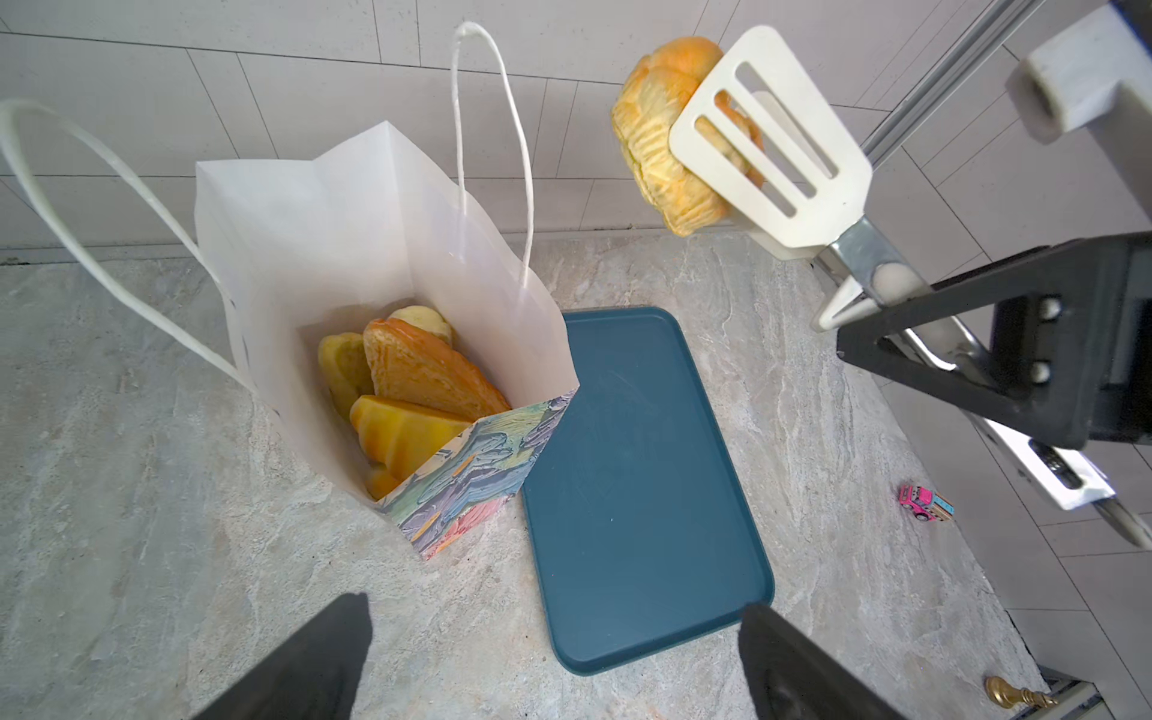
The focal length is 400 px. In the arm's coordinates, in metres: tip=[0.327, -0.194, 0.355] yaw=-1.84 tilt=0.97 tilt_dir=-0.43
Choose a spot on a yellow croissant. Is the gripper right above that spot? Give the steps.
Yellow croissant: pixel (399, 437)
Going straight down, the gripper lands at: (470, 614)
Error right in the image ≈ -0.066 m
Error up in the image ≈ 0.099 m
Image right, in the arm's axes = (cos(yaw), sin(yaw)) = (cos(-1.84), sin(-1.84)) = (-0.266, -0.964)
Image up, in the arm's axes = (-sin(yaw), cos(yaw)) = (0.964, -0.266)
Move = error right × image right + error up × image up = -0.066 × (-0.266, -0.964) + 0.099 × (0.964, -0.266) = (0.113, 0.037) m
Goal = tip + move = (0.327, -0.194) + (0.113, 0.037) = (0.440, -0.157) m
Distance to move = √(0.113² + 0.037²) = 0.119 m
Lined up (within 0.02 m)? 0.119 ≥ 0.02, so no
